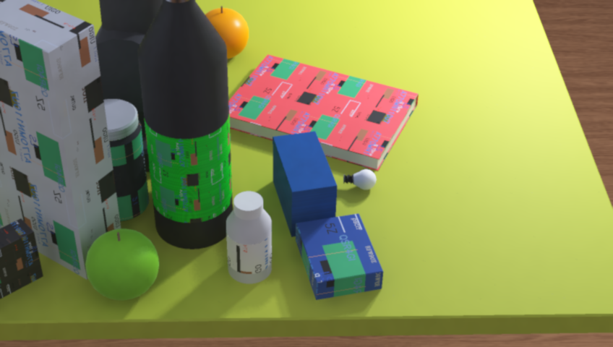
Distance between the block at (303, 178) and the box at (338, 256) please
1. 0.097 meters
2. 0.044 meters
3. 0.466 meters
4. 0.213 meters

1.

What distance is the bulb at (361, 179) from the camera at?
1. 2.348 meters
2. 8.941 meters
3. 1.203 meters
4. 4.582 meters

3.

Please report the distance between the lens and the box at (338, 256).
1. 0.537 meters
2. 1.093 meters

2.

Looking at this photo, what's the depth of the book at (323, 107)?
1. 0.906 meters
2. 1.310 meters

2.

Range to the surface at (320, 128)?
1. 3.374 meters
2. 2.075 meters
3. 1.276 meters

3.

The block at (303, 178) closer than 0.7 meters to the lens?
1. Yes
2. No

2.

